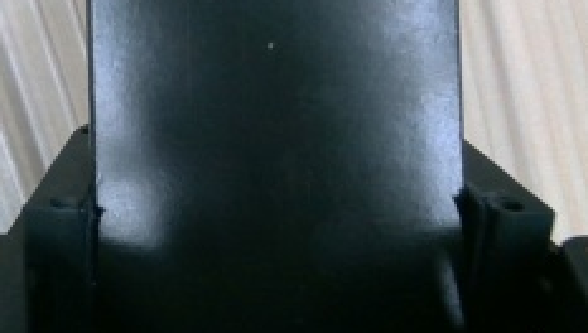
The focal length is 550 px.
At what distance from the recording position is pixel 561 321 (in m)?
0.07

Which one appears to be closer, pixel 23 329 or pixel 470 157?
pixel 23 329

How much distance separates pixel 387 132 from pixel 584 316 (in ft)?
0.10

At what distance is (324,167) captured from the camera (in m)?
0.07

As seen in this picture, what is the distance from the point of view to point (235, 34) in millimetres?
71

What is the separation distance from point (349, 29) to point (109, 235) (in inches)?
1.67

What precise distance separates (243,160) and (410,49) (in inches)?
1.06

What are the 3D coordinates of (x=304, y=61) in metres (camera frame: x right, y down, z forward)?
(0.001, -0.014, 0.073)

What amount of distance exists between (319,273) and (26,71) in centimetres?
12.0

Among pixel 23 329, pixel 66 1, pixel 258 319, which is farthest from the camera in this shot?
pixel 66 1

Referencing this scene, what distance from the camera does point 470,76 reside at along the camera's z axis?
20.0 centimetres

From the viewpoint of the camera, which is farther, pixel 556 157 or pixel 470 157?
pixel 556 157

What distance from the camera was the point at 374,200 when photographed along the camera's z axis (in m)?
0.08

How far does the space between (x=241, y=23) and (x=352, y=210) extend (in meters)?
0.03

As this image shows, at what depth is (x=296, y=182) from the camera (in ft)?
0.24

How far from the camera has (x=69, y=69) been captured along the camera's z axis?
0.16m

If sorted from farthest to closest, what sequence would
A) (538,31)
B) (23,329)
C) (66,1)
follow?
(538,31), (66,1), (23,329)

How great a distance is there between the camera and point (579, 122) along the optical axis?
217mm

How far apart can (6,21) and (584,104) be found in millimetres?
202

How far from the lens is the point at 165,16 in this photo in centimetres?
7.0

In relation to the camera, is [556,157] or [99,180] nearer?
[99,180]

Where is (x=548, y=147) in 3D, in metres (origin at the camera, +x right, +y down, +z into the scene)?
(0.092, -0.008, 0.215)

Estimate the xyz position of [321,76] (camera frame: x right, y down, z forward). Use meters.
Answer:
(0.004, -0.012, 0.074)
